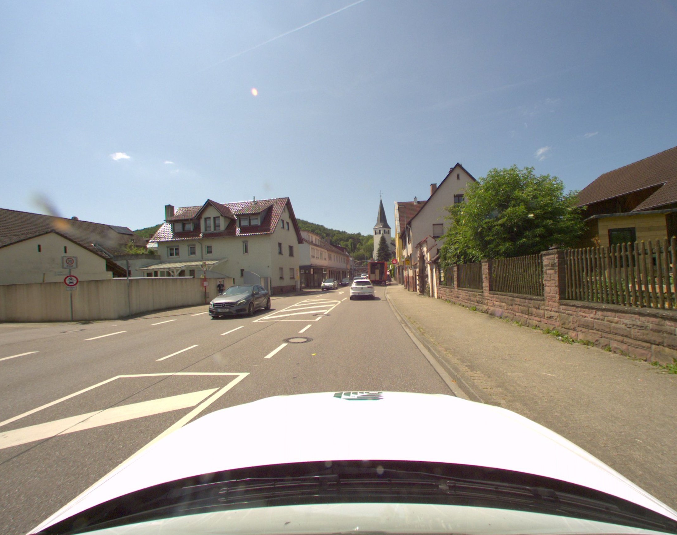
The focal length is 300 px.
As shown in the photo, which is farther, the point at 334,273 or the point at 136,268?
the point at 334,273

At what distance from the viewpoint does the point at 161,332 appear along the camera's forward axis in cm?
1024

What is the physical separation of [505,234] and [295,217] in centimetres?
3267

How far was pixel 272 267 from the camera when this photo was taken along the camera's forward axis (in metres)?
33.8

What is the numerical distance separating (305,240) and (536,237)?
40.4 meters

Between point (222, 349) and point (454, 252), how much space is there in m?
11.4

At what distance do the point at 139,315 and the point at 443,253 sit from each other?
16913 mm

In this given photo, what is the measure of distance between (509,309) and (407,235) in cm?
2476

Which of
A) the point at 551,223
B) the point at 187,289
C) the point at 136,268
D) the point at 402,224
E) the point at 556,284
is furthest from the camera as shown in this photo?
the point at 402,224

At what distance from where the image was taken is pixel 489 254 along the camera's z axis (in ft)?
35.7

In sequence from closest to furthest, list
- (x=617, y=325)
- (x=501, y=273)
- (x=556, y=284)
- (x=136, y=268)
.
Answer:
(x=617, y=325) < (x=556, y=284) < (x=501, y=273) < (x=136, y=268)

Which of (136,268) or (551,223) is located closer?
(551,223)

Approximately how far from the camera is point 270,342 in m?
7.41

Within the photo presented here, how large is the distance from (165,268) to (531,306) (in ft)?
112

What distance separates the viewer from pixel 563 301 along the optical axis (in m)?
5.94

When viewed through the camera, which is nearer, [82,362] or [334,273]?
[82,362]

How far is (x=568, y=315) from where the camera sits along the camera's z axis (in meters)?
5.79

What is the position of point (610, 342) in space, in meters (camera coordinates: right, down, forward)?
(4.54, 1.24, 4.74)

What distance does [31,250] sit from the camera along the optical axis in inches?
799

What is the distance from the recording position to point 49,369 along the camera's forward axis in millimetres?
6002

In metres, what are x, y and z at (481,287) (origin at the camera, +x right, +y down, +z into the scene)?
(5.26, 0.73, 10.75)

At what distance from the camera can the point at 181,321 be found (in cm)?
1350

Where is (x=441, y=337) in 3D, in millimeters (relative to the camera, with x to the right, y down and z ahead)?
(2396, 1606, 6773)
